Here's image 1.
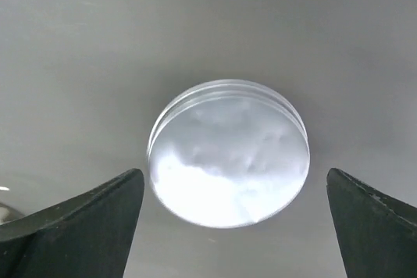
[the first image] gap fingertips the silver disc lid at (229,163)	0.013 m
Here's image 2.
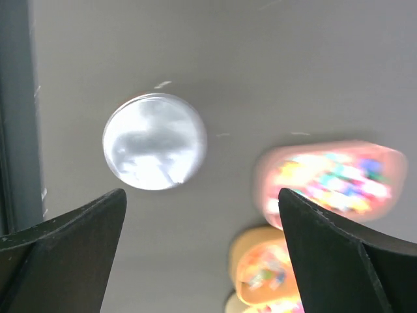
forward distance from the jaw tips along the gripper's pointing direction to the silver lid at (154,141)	0.073 m
